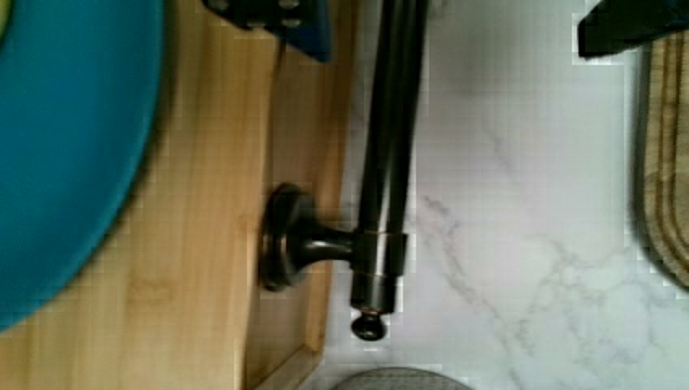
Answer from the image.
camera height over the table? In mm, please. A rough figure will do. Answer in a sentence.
The lens's height over the table is 305 mm.
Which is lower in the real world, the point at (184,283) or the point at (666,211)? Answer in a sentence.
The one that's lower is the point at (666,211).
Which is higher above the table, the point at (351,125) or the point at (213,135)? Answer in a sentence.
Of the point at (351,125) and the point at (213,135), the point at (213,135) is higher.
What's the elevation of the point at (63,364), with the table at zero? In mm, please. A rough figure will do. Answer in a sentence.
Measured up from the table, the point at (63,364) is at 133 mm.
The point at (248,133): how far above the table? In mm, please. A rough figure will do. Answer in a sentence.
Measured up from the table, the point at (248,133) is at 132 mm.
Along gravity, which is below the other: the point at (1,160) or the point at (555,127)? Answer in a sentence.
The one that's lower is the point at (555,127).
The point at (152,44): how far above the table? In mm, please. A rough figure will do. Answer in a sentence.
Measured up from the table, the point at (152,44) is at 153 mm.
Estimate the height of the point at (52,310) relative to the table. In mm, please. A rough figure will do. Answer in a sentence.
The point at (52,310) is 134 mm above the table.
